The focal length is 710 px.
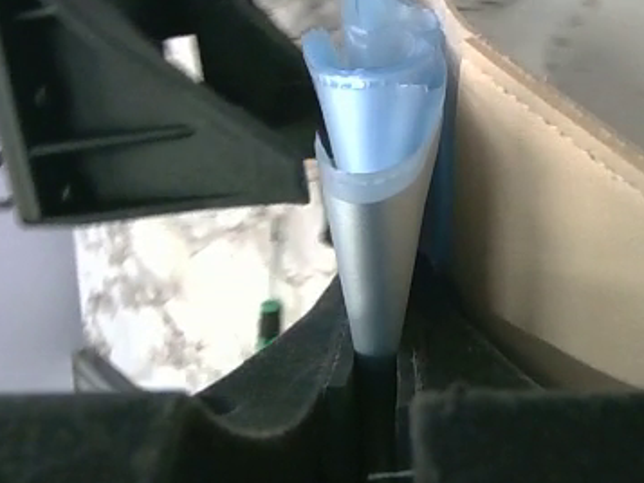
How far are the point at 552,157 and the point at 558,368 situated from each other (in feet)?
0.112

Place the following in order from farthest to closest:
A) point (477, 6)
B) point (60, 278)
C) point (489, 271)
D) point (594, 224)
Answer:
point (60, 278) → point (477, 6) → point (489, 271) → point (594, 224)

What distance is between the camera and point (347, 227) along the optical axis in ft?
0.322

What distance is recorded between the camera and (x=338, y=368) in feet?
0.286

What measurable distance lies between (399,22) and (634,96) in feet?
0.360

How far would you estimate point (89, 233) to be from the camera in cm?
77.8

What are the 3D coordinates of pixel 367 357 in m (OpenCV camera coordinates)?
(0.006, 0.015, 0.093)

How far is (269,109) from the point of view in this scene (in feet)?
0.896

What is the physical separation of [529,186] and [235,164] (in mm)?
121

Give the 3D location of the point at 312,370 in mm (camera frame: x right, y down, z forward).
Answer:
(-1, 15, 87)

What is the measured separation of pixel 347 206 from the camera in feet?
0.317

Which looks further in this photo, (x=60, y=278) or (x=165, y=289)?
(x=60, y=278)

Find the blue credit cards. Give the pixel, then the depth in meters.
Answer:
(377,121), 0.099 meters

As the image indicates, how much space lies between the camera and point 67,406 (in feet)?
0.119

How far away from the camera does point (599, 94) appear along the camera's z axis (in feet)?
0.666

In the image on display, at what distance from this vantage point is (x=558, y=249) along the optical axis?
0.099 metres

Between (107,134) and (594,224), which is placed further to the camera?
(107,134)

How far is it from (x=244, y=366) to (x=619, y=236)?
0.051 m
